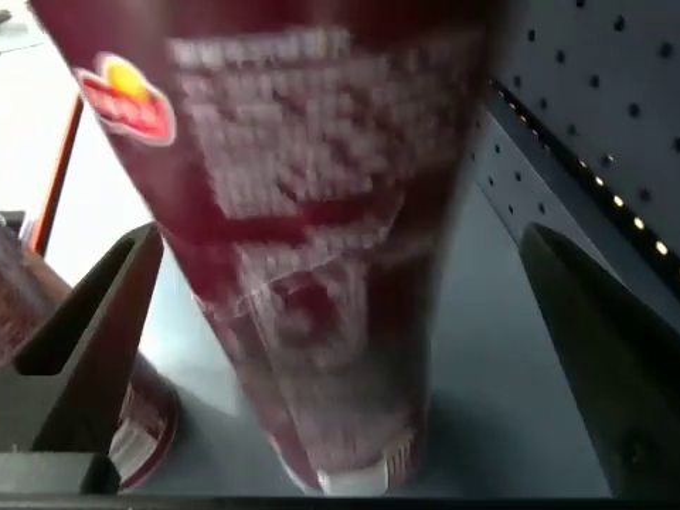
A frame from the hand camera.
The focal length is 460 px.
* **the spot at pixel (x=465, y=349) observed depth:** 23 cm.
* **the spot at pixel (x=465, y=349) / the spot at pixel (x=10, y=441) distance:** 20 cm.
* **depth reading for the spot at pixel (x=10, y=441):** 6 cm.
